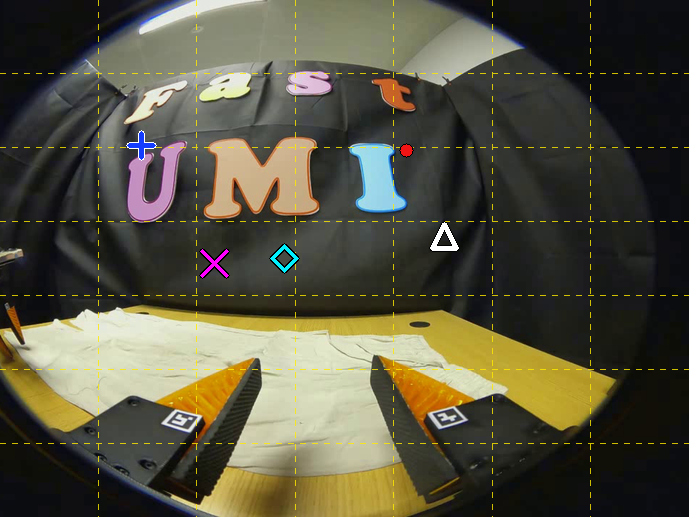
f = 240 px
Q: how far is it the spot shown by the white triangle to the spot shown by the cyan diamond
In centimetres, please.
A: around 52.3 cm
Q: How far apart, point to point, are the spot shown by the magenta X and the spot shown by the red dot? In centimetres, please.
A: around 79.0 cm
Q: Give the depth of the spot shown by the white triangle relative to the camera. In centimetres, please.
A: around 70.6 cm
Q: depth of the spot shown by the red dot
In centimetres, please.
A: around 71.4 cm
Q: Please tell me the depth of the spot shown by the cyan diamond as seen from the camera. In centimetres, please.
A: around 67.5 cm
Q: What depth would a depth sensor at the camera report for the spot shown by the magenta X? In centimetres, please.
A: around 64.5 cm
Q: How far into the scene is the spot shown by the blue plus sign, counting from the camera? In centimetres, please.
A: around 53.1 cm
